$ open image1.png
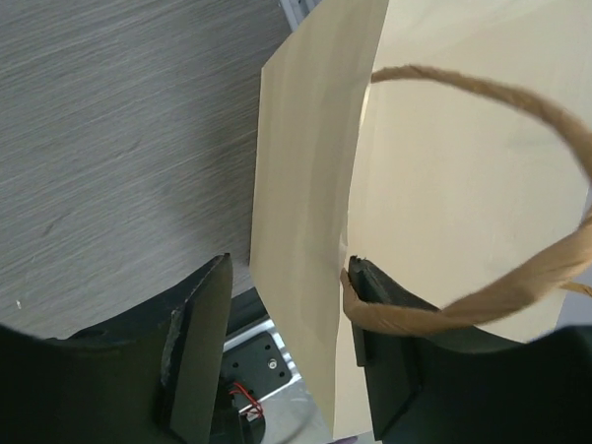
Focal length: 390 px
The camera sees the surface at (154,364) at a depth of 6.6 cm.
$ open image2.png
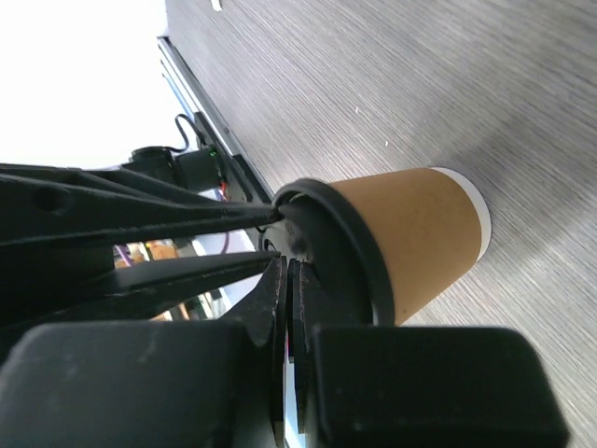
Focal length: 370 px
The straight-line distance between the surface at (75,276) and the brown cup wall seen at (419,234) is 13.9 cm.
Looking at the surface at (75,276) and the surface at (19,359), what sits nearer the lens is the surface at (19,359).
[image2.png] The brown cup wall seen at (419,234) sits 15.2 cm from the camera.
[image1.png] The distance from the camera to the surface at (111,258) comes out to 38.4 cm.
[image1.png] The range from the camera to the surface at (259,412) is 45.5 cm.
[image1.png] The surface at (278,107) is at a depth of 31.8 cm.
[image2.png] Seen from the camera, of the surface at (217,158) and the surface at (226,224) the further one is the surface at (217,158).
